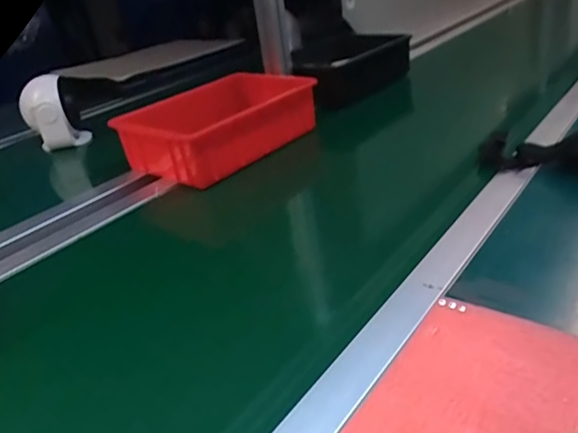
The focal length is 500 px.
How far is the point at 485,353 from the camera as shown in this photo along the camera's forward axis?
35.9 cm

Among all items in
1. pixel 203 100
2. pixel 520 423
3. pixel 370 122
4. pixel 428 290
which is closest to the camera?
pixel 520 423

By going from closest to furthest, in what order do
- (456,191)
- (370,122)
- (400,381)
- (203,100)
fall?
(400,381)
(456,191)
(203,100)
(370,122)

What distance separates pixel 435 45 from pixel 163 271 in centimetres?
73.6

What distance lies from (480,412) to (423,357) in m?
0.058

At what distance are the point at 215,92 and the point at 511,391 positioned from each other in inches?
32.51

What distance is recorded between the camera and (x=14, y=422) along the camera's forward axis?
0.602 metres

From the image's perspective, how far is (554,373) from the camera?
1.107ft

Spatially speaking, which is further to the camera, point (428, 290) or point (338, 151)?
point (338, 151)

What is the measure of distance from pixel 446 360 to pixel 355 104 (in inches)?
33.67

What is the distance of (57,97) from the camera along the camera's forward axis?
0.972 metres

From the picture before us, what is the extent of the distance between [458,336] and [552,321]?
0.363ft

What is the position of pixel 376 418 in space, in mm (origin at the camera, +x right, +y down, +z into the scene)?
(58, 134, 330)

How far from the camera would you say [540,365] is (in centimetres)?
34.4

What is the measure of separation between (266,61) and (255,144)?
0.318 meters

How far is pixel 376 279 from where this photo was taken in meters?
1.009

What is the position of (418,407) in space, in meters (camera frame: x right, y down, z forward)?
(0.087, 0.128, 0.333)

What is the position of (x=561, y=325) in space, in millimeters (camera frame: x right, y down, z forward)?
(235, 94, 425)

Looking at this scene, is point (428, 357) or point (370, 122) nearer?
point (428, 357)

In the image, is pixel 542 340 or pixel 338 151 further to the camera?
pixel 338 151

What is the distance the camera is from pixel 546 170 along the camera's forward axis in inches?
21.63

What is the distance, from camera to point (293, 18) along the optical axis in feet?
5.416

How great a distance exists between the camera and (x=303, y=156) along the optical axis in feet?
3.004
